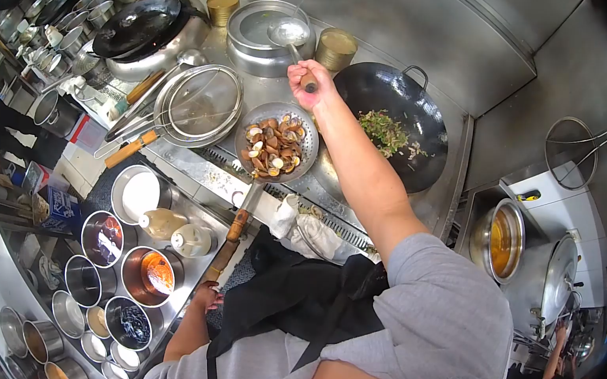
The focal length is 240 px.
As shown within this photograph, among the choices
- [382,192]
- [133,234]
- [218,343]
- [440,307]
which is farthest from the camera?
[133,234]

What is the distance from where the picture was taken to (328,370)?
18.2 cm

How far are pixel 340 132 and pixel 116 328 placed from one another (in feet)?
2.79

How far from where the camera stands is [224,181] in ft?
2.36

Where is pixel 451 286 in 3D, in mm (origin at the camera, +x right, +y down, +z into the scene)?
(146, 92, 189)

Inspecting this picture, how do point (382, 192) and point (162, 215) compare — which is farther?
point (162, 215)

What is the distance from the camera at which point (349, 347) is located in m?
0.17

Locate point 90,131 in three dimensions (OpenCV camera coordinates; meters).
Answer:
(-1.489, -0.415, 1.184)

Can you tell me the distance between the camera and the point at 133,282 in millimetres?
546

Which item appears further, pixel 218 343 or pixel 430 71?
pixel 430 71

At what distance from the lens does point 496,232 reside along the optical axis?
713 millimetres

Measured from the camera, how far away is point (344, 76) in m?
0.70

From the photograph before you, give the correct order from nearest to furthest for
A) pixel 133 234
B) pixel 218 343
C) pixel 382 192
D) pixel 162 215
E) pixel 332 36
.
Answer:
1. pixel 218 343
2. pixel 382 192
3. pixel 162 215
4. pixel 133 234
5. pixel 332 36

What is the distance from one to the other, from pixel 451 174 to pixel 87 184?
237.9cm

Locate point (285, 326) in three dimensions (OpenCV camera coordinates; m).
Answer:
(-0.018, 0.177, 0.278)

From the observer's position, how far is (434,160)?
71.4 centimetres

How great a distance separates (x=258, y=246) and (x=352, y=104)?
100.1 cm

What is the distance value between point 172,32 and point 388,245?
1128 millimetres

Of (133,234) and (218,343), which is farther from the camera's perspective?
(133,234)

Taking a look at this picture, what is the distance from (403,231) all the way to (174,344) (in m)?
0.48

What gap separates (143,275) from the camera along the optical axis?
61.2 cm

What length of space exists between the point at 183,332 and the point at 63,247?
156.4 cm

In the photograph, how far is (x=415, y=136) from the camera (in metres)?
0.78
